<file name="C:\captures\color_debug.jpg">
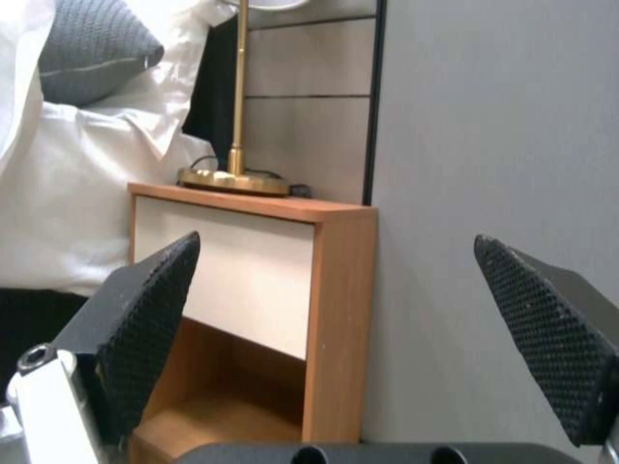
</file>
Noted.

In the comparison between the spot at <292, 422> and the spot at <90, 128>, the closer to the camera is the spot at <90, 128>.
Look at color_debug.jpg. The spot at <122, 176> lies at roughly 58.8 cm from the camera.
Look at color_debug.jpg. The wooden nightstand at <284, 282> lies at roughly 49.5 cm from the camera.
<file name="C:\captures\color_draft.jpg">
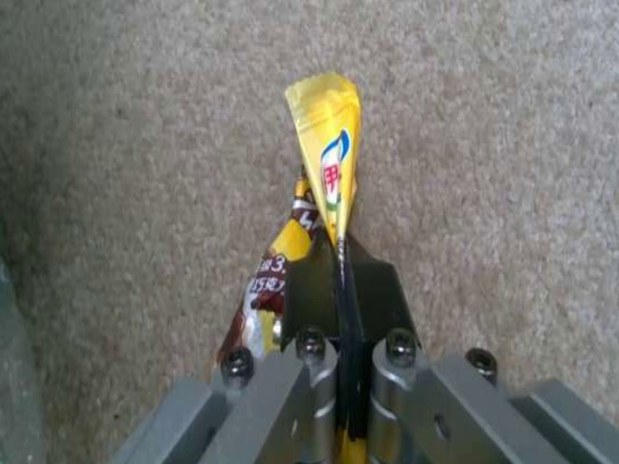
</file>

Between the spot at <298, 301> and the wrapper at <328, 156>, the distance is 4.0 cm.
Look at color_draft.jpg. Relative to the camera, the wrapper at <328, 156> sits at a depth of 12.3 cm.
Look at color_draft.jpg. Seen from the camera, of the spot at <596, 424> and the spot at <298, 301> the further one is the spot at <298, 301>.
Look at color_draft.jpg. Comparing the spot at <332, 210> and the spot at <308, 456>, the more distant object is the spot at <332, 210>.
